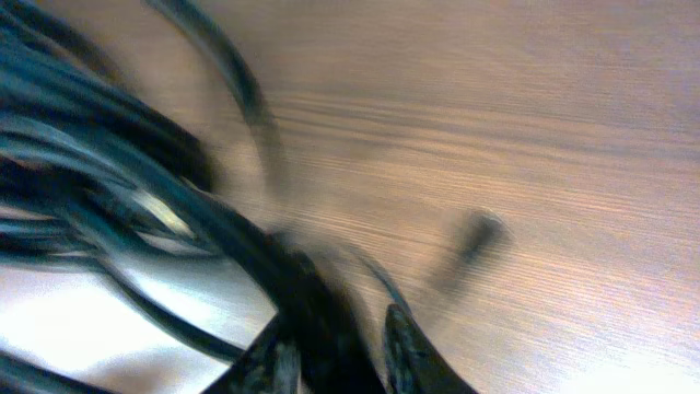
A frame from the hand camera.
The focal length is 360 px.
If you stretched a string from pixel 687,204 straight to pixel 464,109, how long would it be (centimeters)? 14.8cm
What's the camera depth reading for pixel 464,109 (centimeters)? 26.9cm
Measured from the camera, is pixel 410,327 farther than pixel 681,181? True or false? false
